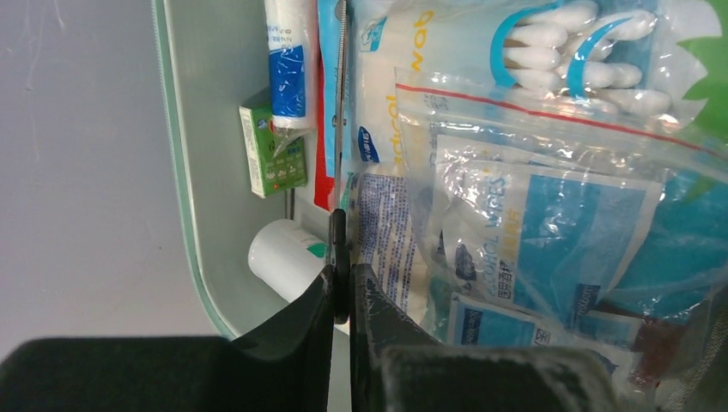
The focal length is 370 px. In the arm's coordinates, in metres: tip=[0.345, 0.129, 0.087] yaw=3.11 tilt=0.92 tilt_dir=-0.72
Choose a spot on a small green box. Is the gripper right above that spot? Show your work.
Small green box: pixel (276, 173)
Going straight down, the gripper lands at: (376, 260)
Gap right in the image ~ -0.108 m
Gap up in the image ~ 0.019 m
Image right, in the arm's axes = (cos(yaw), sin(yaw)) = (cos(3.11), sin(3.11)) = (-1.000, 0.032)
Image up, in the arm's axes = (-sin(yaw), cos(yaw)) = (-0.032, -1.000)
Move = gap right * image right + gap up * image up = -0.108 * (-1.000, 0.032) + 0.019 * (-0.032, -1.000) = (0.107, -0.022) m
Target = tip + move = (0.345, 0.129) + (0.107, -0.022) = (0.452, 0.107) m
Length of the move = sqrt(0.107**2 + (-0.022)**2) = 0.109 m
Lined up (within 0.02 m)? 0.109 >= 0.02, so no
